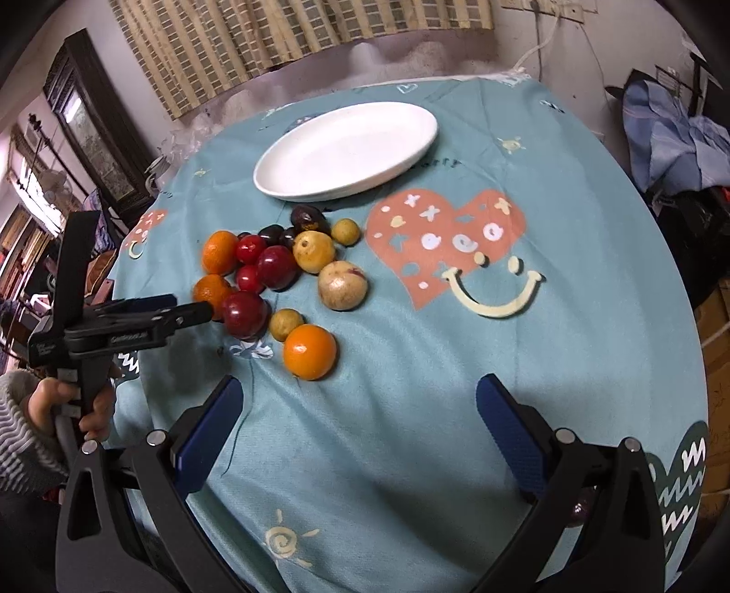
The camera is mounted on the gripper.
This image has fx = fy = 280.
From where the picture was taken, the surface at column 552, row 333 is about 16.0 centimetres away.
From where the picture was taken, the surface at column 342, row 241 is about 25.4 centimetres away.
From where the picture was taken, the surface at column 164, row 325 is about 15.2 centimetres away.
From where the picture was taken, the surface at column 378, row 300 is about 22.0 centimetres away.
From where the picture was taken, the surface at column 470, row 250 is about 21.5 centimetres away.
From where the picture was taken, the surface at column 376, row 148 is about 34.0 centimetres away.
